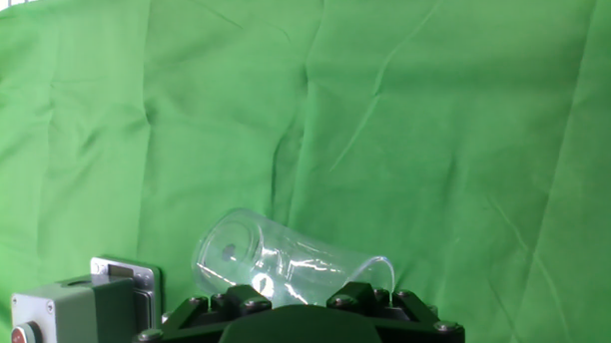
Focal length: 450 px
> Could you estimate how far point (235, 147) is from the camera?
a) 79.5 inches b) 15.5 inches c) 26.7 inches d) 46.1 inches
b
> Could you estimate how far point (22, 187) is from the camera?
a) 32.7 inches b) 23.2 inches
b
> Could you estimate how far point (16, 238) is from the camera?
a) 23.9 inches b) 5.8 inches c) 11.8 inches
a
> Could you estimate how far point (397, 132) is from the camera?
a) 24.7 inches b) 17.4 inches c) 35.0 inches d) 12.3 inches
d
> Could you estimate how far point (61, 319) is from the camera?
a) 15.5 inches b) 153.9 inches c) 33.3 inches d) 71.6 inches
a
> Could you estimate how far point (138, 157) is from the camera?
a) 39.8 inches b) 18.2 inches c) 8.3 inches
b
